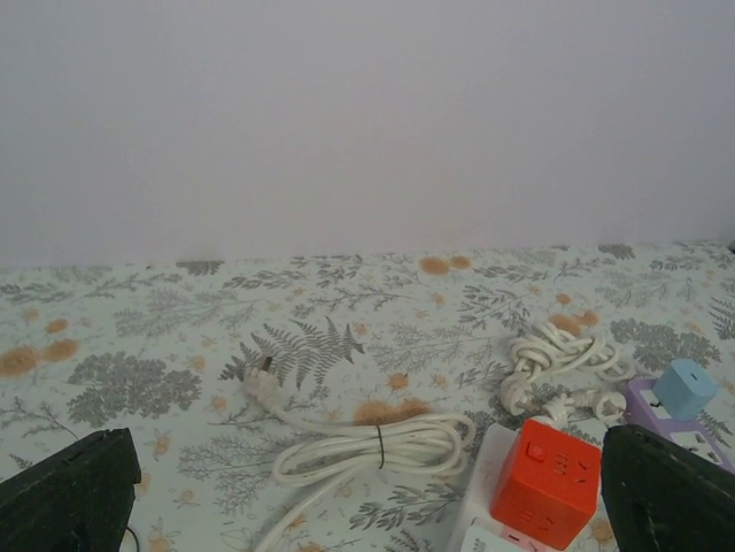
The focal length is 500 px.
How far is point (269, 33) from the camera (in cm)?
48.3
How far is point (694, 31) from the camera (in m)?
0.562
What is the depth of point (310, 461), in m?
0.431
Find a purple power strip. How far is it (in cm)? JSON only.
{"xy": [645, 413], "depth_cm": 48.1}
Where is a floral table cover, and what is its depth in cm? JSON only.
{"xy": [44, 355], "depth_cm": 50.2}
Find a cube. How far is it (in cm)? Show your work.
Position in the image: (683, 388)
Opposite edges: (666, 410), (702, 368)
Size in pixels = √((702 − 666)² + (410 − 368)²) = 55 px
Real size ≈ 5.2 cm
Depth = focal length × real size ÷ size in pixels = 500 × 5.2 ÷ 55 = 47.3 cm
